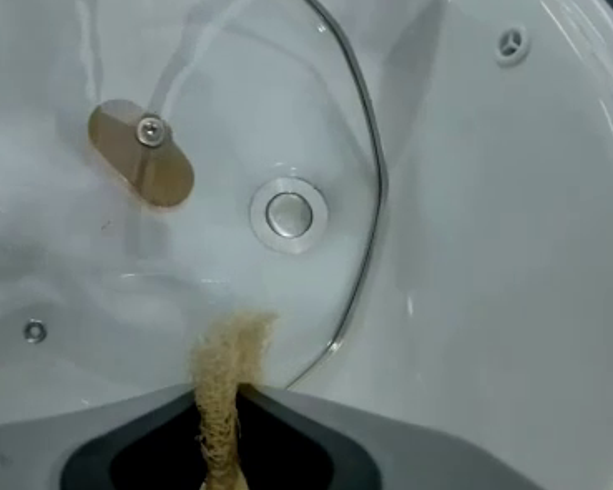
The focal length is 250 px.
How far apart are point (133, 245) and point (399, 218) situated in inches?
7.29

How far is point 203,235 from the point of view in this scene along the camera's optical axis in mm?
168

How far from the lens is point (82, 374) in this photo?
107mm

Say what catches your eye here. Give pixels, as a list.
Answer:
- tan scrub sponge (226,391)

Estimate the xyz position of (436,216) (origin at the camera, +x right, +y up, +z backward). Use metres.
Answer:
(0.075, 0.016, -0.146)

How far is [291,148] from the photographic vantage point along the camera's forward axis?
195 millimetres

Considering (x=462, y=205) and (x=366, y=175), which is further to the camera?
(x=366, y=175)

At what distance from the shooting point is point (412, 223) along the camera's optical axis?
0.527 feet

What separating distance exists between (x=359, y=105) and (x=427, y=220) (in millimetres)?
121

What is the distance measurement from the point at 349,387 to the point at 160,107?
238 millimetres

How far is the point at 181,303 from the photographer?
0.154 meters

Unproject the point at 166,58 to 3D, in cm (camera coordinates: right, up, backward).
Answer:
(-10.2, 15.6, -15.7)

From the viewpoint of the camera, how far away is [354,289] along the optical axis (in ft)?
0.589

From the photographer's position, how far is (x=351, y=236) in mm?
189

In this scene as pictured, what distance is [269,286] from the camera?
0.172 metres

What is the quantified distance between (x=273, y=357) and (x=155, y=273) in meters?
0.102

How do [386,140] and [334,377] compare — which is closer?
[334,377]

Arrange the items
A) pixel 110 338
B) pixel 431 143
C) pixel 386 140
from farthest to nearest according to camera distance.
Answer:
pixel 386 140 → pixel 431 143 → pixel 110 338
